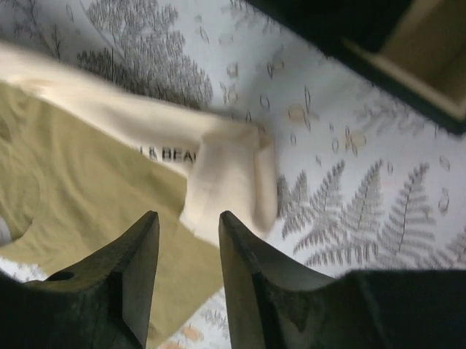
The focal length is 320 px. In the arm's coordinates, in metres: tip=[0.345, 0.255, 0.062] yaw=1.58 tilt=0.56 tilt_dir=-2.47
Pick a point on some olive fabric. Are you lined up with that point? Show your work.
Olive fabric: pixel (76, 185)
Where the gripper would land: (213, 183)
Gap right in the image ≈ -0.119 m
Gap up in the image ≈ -0.030 m
Image right, in the arm's axes = (cos(yaw), sin(yaw)) = (cos(1.58), sin(1.58)) = (-0.009, 1.000)
Image up, in the arm's axes = (-sin(yaw), cos(yaw)) = (-1.000, -0.009)
Move = gap right × image right + gap up × image up = -0.119 × (-0.009, 1.000) + (-0.030) × (-1.000, -0.009) = (0.031, -0.119) m
New position = tip + move = (0.345, 0.255) + (0.031, -0.119) = (0.376, 0.136) m
Length of the move = √(0.031² + (-0.119)²) = 0.123 m
Lined up (within 0.02 m)? 0.123 ≥ 0.02, so no
